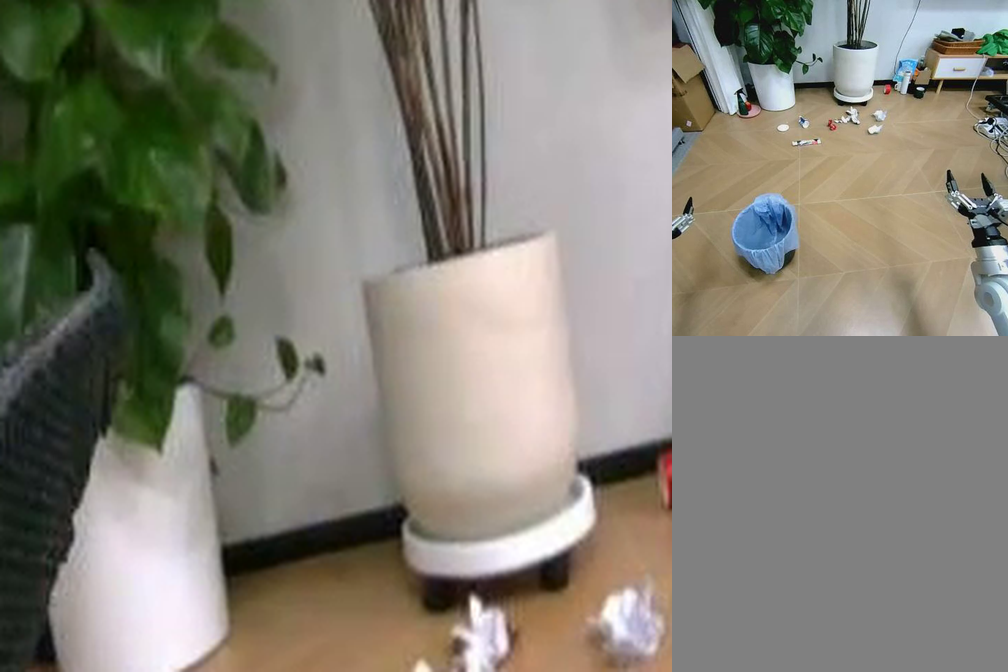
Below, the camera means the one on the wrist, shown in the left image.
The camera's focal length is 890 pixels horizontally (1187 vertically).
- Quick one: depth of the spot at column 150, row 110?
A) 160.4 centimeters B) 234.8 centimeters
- A
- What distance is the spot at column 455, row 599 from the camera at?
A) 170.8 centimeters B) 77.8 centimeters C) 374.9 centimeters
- A
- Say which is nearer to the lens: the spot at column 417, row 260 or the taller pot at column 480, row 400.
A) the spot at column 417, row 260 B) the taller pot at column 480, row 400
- B
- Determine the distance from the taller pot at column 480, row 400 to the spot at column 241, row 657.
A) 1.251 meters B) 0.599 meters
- B
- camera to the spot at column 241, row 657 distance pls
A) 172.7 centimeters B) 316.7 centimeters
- A
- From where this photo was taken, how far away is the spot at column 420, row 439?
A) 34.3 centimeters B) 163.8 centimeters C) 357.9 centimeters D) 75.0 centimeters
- B
